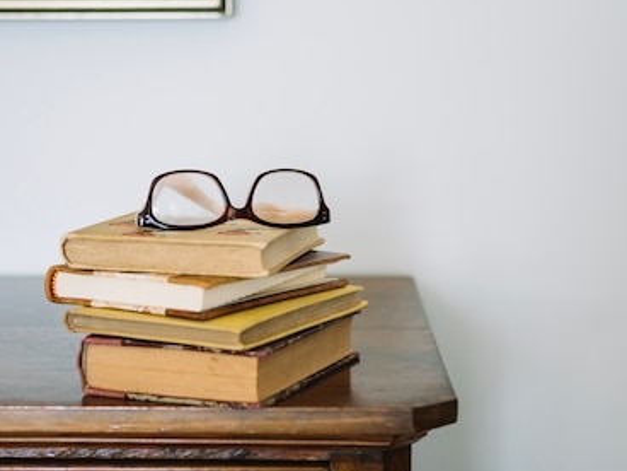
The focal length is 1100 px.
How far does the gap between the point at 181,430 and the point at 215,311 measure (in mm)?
93

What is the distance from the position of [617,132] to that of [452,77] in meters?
0.22

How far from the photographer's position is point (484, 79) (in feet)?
4.58

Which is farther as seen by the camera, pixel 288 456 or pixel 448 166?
pixel 448 166

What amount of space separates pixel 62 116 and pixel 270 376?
0.70 m

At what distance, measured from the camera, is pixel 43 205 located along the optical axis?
56.4 inches

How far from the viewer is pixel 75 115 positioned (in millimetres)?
1419

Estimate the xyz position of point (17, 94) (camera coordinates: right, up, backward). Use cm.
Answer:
(-38, 18, -142)

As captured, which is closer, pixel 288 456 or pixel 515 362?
pixel 288 456

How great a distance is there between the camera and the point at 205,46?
140 cm

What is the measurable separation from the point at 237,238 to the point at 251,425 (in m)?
0.14

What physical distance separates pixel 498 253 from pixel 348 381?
1.86ft

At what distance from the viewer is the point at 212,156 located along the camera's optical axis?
1.42 meters

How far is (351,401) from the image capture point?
0.84m

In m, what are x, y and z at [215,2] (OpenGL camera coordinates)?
(-0.12, 0.28, -1.36)

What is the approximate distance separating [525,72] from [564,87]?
53mm

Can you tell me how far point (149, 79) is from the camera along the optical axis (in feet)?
4.62

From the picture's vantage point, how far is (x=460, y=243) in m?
1.43

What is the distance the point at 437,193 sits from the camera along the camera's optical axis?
4.65ft

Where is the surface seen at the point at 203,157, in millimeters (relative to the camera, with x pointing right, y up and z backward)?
(-141, 99, -1415)
